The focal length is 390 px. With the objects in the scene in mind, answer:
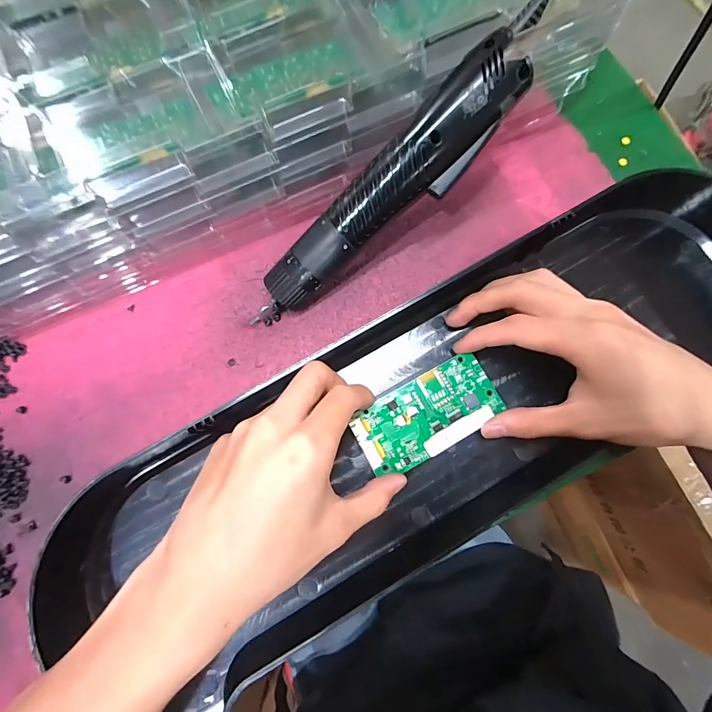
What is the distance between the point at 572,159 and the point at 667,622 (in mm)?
769

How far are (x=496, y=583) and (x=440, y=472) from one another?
0.224m

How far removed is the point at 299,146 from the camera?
24.9cm

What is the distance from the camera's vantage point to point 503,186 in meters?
0.302

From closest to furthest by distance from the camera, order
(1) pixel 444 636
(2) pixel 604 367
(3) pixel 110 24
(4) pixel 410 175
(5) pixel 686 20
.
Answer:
(2) pixel 604 367 → (4) pixel 410 175 → (3) pixel 110 24 → (1) pixel 444 636 → (5) pixel 686 20

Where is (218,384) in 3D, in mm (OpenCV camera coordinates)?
(-95, 19, 271)

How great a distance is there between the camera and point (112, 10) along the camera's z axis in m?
0.259

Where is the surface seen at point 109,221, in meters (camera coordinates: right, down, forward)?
(-0.152, -0.083, 0.241)

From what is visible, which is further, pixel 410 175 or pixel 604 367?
pixel 410 175

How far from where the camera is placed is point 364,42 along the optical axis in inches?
10.00

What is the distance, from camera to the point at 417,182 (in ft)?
0.762

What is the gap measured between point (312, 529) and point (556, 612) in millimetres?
303

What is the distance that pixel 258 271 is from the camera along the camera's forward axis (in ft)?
0.953

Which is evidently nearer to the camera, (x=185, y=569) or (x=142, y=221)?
(x=185, y=569)

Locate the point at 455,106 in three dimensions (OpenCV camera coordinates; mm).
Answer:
(54, -136, 212)

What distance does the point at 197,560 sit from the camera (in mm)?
172

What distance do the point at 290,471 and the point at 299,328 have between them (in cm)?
12.5

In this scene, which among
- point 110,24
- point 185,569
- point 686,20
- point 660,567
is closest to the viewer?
point 185,569

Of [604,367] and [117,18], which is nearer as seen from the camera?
[604,367]

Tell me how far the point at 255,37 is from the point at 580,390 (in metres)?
0.307

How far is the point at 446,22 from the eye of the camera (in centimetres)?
24.8

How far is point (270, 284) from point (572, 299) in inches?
7.36

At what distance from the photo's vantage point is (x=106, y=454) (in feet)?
0.864
